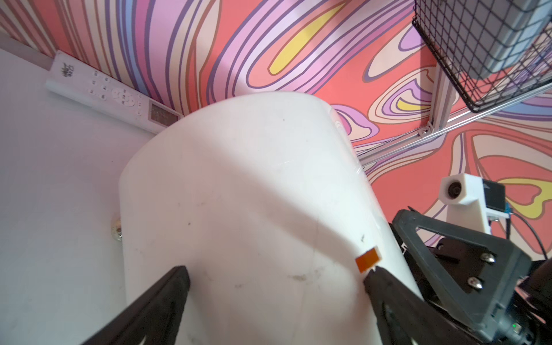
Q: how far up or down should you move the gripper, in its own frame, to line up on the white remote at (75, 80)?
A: Shift 73 millimetres up.
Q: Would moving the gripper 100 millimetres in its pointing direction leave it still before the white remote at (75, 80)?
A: yes
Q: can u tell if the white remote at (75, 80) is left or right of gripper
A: For the white remote at (75, 80), it's left.
